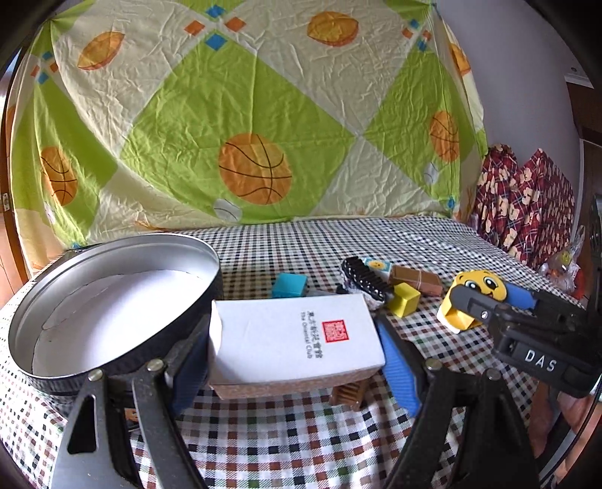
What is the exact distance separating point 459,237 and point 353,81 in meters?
0.461

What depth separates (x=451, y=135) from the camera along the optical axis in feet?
1.629

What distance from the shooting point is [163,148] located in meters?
0.379

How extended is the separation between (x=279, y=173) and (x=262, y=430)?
1.490 ft

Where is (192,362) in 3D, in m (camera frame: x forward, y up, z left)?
(0.078, -0.042, 0.040)

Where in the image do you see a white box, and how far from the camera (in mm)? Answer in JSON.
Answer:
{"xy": [297, 334], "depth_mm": 95}

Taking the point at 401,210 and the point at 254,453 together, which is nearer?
the point at 254,453

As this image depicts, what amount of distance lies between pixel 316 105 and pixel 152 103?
1.156 feet

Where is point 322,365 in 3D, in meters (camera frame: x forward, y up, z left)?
(0.086, -0.044, -0.011)

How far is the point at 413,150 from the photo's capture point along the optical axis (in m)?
0.507

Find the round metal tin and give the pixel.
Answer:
(94, 327)

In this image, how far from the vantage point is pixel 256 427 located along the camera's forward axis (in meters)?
0.126

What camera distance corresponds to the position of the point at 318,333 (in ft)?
0.317

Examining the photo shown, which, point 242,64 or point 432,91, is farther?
point 432,91

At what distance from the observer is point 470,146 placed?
1.816 feet

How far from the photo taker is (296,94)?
0.398 meters

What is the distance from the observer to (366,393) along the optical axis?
0.148m

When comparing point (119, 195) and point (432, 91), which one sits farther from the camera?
point (432, 91)

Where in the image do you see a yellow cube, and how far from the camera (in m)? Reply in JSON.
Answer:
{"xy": [405, 298], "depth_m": 0.225}

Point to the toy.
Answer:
(479,287)

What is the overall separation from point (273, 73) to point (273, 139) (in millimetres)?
154
